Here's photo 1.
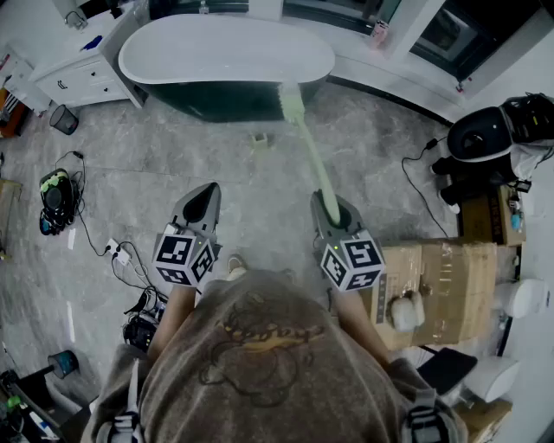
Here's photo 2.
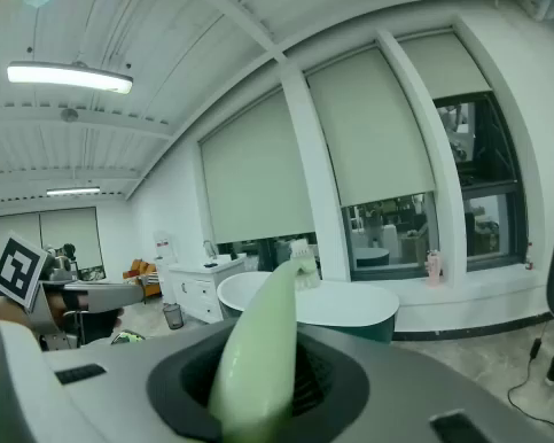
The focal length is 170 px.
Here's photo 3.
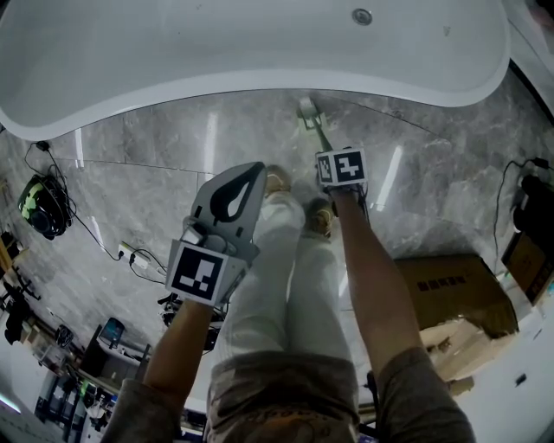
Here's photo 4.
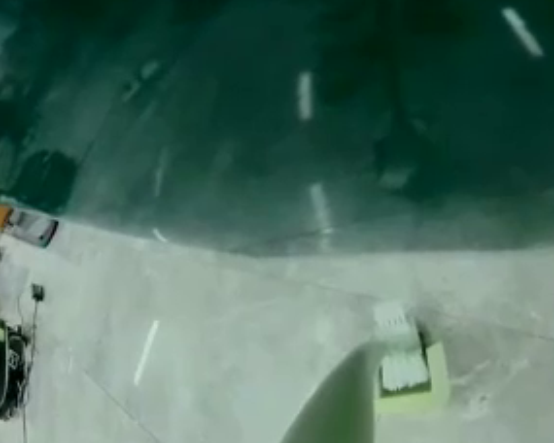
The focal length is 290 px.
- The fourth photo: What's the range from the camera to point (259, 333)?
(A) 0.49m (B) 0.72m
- A
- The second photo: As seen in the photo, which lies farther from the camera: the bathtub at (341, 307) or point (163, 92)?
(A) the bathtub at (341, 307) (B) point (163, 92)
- B
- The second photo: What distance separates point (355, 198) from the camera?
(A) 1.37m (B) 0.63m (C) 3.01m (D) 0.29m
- A
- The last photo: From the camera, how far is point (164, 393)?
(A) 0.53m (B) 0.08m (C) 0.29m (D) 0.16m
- A
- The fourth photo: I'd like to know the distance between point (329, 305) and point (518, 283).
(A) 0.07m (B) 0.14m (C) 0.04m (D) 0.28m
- D
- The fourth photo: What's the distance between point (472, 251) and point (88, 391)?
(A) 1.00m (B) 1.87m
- A
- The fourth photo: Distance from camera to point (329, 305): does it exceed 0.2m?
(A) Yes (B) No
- A
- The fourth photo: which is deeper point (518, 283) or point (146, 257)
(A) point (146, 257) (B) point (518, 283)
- A
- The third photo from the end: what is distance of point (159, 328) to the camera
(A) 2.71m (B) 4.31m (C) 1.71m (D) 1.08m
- C
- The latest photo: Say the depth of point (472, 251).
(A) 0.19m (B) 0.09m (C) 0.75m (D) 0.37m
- D
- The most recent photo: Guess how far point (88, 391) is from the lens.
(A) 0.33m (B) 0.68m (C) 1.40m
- B
